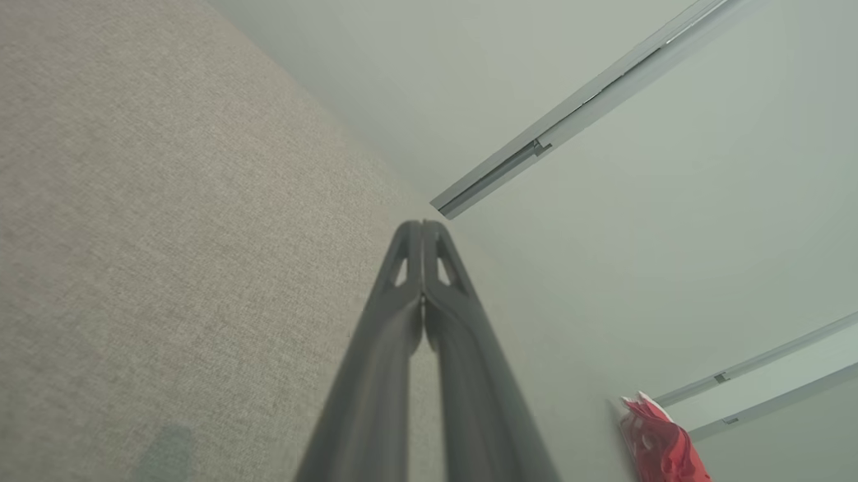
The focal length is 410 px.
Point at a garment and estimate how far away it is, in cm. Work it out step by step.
Location: (654, 440)
Edge pixels: (630, 452), (687, 432)
Size in pixels = sqrt((687 - 630)^2 + (452 - 432)^2) = 60 px
Actual size ≈ 7.4 cm
Distance from the camera = focal length * actual size / size in pixels = 410 * 7.4 / 60 = 50.6 cm
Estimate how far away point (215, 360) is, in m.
0.171
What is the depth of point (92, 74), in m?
0.209
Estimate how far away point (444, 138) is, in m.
0.723
